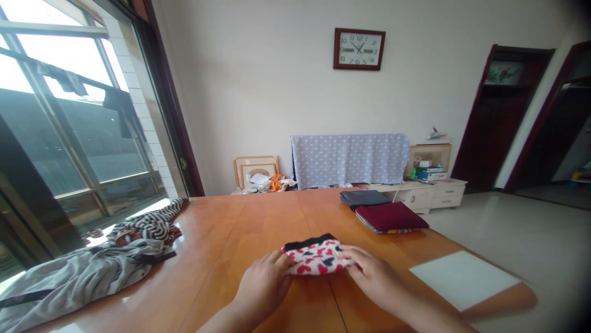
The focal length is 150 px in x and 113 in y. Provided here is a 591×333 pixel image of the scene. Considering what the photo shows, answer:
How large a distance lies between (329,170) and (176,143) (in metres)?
1.454

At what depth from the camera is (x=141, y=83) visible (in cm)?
108.1

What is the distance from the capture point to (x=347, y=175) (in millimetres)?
1662

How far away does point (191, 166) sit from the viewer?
142.1 cm

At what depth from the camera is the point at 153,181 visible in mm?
3108

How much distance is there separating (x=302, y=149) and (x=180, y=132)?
1.090 meters

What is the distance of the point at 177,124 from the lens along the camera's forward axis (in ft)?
4.091

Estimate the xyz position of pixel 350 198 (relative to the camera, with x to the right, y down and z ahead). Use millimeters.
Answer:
(262, 180, 726)

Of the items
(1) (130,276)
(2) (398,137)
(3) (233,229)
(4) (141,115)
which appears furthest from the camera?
(2) (398,137)

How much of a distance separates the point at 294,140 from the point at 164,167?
1267 millimetres

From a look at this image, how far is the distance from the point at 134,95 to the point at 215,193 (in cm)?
135.6

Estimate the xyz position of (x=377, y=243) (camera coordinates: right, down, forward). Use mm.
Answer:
(264, 312, 480)

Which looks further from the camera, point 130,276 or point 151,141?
point 151,141

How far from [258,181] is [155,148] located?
1007 mm

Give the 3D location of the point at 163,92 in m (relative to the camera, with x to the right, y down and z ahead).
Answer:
(-1.025, -0.796, 1.135)

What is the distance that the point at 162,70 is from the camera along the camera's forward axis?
1.109 meters

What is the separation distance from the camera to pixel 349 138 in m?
1.523

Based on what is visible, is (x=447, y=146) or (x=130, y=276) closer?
(x=130, y=276)

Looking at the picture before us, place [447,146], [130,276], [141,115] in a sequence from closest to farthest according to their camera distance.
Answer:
[130,276]
[141,115]
[447,146]

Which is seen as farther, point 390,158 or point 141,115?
point 390,158

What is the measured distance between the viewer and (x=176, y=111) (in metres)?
1.223

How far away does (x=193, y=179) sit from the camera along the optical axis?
1429 mm

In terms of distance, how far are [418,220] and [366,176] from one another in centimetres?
123.2
